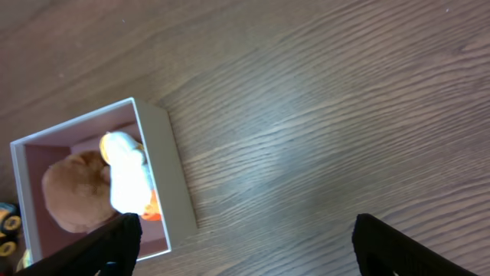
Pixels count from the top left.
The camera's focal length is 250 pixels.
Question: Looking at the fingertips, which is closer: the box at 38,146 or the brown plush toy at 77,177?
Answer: the brown plush toy

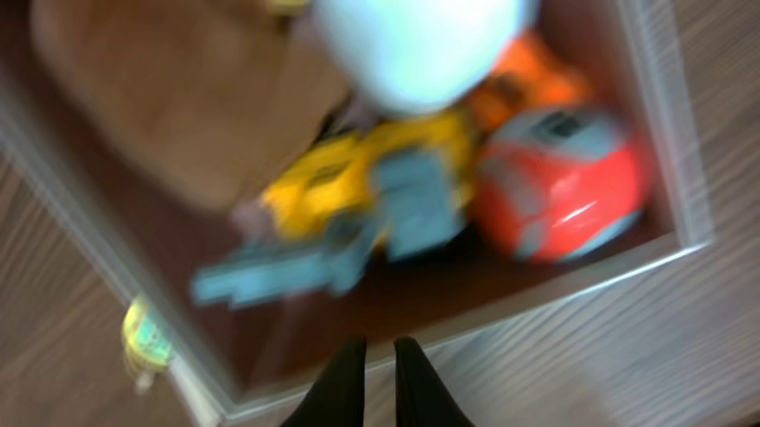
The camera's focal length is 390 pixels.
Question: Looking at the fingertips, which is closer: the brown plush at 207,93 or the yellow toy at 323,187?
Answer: the yellow toy

